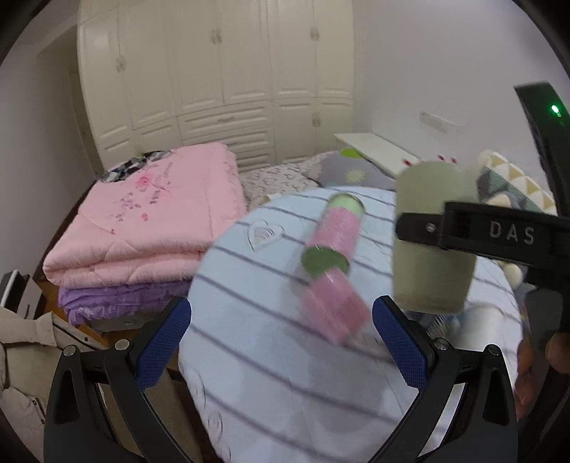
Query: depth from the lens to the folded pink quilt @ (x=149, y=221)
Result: Around 669 millimeters.
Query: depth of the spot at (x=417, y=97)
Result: Around 1022 millimeters.
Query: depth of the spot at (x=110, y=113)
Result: Around 1167 millimeters.
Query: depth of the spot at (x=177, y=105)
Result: Around 1360 millimeters.
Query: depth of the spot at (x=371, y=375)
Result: Around 184 millimeters.
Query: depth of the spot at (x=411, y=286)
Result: Around 123 millimeters.
